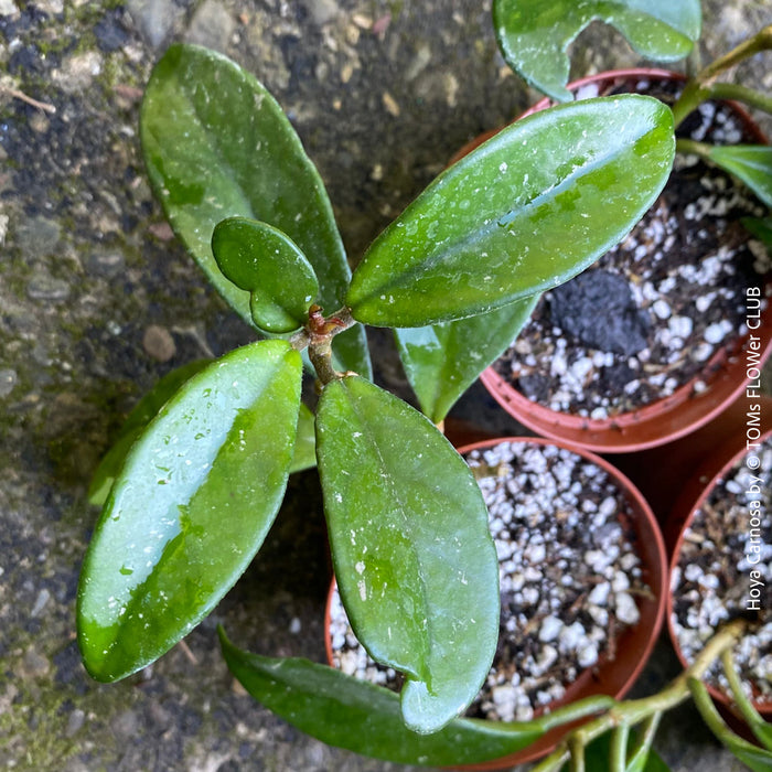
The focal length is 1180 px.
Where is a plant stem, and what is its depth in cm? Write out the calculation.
Location: (651, 703)
Opposite edges: (534, 771), (746, 625)
Span in the image = sqrt((746 - 534)**2 + (771 - 625)**2) = 257 px
Real span ~ 5.2 cm
Distance from the camera = focal length * real span / span in the image = 1180 * 5.2 / 257 = 23.9 cm
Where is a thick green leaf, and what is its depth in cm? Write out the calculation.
Location: (409, 546)
Opposite edges: (356, 377), (456, 715)
Span in the image = sqrt((456 - 356)**2 + (715 - 377)**2) = 352 px
Real span ~ 5.4 cm
Distance from the camera = focal length * real span / span in the image = 1180 * 5.4 / 352 = 18.1 cm
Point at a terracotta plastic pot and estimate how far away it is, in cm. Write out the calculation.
Location: (625, 642)
Opposite edges: (526, 761), (639, 493)
Span in the image = sqrt((639 - 526)**2 + (761 - 493)**2) = 291 px
Real span ~ 6.2 cm
Distance from the camera = focal length * real span / span in the image = 1180 * 6.2 / 291 = 25.1 cm
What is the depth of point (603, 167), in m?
0.182
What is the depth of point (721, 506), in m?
0.260
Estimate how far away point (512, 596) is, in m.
0.258
